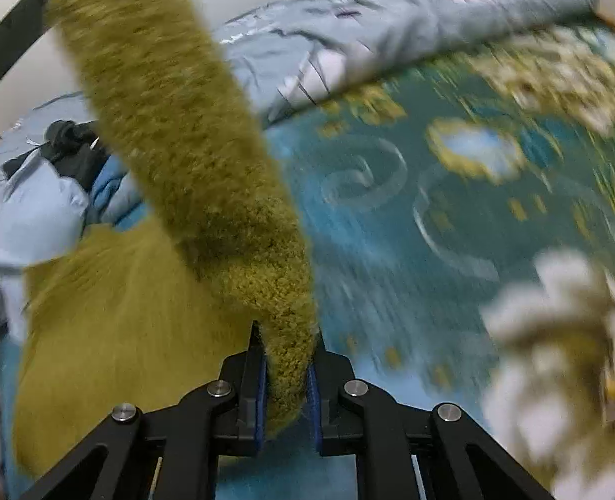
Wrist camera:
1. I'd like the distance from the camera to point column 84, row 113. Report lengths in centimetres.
82
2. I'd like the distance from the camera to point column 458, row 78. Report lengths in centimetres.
27
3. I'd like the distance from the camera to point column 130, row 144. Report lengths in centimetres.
7
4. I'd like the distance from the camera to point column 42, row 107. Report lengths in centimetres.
84
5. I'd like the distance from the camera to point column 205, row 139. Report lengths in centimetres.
8
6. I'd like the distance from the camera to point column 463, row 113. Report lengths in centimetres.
24
